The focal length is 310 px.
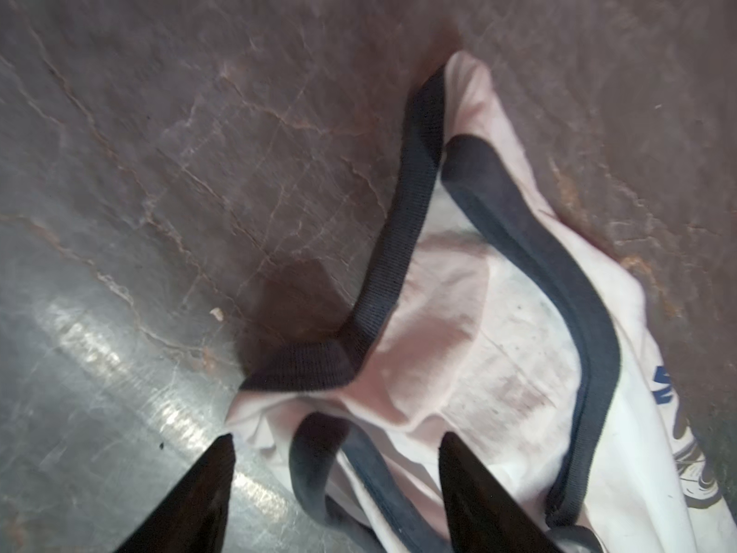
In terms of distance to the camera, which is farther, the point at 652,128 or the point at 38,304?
the point at 652,128

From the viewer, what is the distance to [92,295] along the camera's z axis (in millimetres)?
104

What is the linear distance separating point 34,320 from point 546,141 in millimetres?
244

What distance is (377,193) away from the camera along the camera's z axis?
0.144 meters

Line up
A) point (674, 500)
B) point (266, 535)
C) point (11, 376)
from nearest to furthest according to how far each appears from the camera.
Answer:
point (11, 376) → point (266, 535) → point (674, 500)

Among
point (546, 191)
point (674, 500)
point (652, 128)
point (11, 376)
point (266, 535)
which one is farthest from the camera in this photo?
point (674, 500)

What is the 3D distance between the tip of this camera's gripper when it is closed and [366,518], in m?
0.074

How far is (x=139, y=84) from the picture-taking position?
0.101 m

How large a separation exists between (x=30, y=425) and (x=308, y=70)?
0.165 m

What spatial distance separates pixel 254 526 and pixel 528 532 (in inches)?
5.38

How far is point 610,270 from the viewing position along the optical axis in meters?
0.190

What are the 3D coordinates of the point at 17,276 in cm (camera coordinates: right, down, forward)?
(-12.0, 0.0, 9.4)

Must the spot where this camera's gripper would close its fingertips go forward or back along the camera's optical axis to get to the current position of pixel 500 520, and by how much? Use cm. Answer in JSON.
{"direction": "back", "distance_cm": 2.7}

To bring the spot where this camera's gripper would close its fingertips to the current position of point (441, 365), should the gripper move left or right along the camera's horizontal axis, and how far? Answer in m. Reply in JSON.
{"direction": "right", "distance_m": 0.045}

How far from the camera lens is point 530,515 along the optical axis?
0.233m

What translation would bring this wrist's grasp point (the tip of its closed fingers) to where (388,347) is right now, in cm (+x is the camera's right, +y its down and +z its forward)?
(2.0, -1.8, 6.0)

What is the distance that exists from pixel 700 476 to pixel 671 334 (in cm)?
16.5

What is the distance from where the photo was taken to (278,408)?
0.115 metres

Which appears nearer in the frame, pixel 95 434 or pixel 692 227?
pixel 95 434

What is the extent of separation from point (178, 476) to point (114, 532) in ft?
0.103

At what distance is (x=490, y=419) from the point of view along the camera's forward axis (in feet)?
0.624

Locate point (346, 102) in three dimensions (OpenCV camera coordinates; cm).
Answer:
(-1.0, -6.9, 13.1)

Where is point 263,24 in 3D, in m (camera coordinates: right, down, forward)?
(-0.040, -0.089, 0.114)

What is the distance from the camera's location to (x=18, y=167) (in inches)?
3.55

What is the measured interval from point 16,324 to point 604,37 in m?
0.301

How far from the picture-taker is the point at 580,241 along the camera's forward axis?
181mm

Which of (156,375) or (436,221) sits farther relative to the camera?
(436,221)
